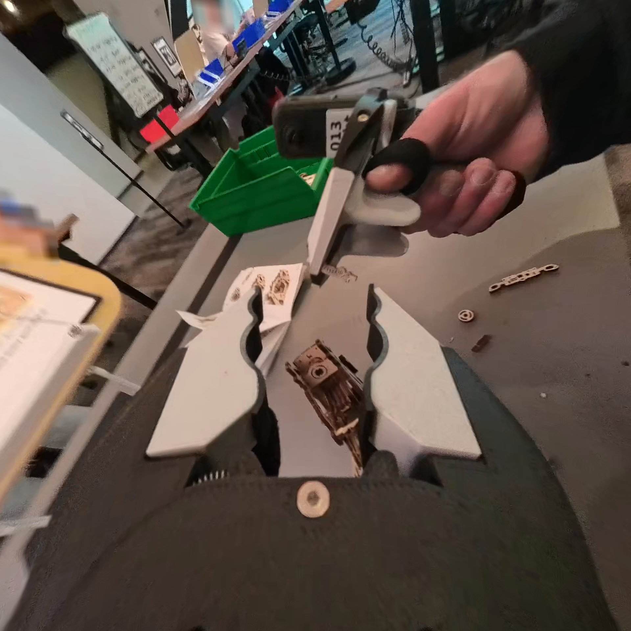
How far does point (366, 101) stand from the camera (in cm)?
16.7

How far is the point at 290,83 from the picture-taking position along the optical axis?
3609 mm

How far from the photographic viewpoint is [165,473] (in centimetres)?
5.7

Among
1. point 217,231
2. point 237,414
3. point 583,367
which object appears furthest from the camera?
point 217,231

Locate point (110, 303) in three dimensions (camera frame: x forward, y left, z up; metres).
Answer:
(0.298, 0.231, 0.014)

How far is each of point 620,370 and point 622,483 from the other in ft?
0.243

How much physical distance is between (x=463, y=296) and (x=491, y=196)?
12.4 cm

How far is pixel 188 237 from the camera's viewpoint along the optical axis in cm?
276.1

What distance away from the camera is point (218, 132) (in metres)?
2.540

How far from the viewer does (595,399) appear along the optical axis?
187 millimetres

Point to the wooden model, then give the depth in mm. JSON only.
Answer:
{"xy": [327, 385], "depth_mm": 214}

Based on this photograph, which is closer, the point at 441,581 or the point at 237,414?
the point at 441,581

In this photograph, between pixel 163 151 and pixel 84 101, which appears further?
pixel 84 101

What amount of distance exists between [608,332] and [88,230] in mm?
5094

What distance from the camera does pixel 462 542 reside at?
0.144 feet

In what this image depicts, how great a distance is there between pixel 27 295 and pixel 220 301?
0.833 feet

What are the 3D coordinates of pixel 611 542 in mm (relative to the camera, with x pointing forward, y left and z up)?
(153, -171, -131)

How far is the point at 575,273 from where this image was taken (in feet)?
0.767
